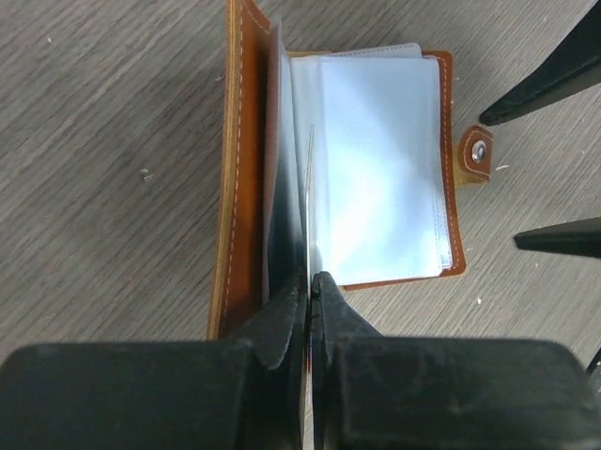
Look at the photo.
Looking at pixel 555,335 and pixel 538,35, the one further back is pixel 555,335.
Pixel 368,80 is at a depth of 15.9 cm.
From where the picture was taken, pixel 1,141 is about 13.2 cm away.
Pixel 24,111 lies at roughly 13.3 cm from the camera.
